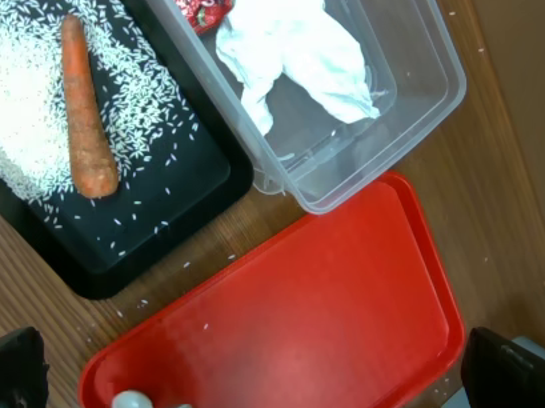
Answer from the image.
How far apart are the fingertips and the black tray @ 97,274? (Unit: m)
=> 0.336 m
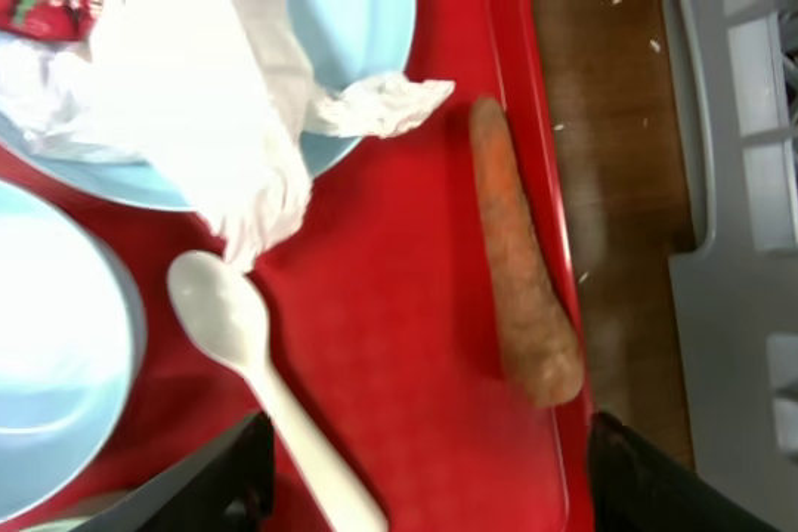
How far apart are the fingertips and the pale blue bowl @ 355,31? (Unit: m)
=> 0.185 m
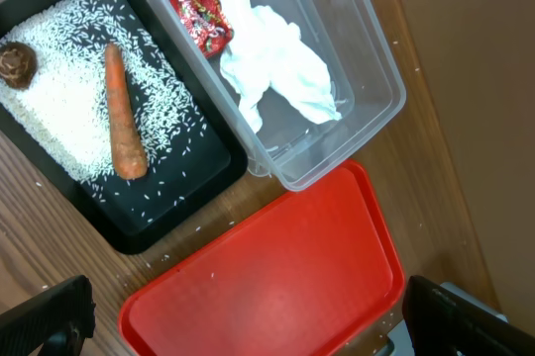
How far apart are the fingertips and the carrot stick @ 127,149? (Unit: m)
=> 0.286 m
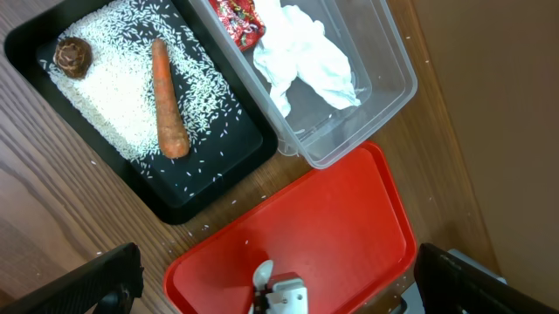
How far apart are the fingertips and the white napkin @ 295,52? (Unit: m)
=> 0.330 m
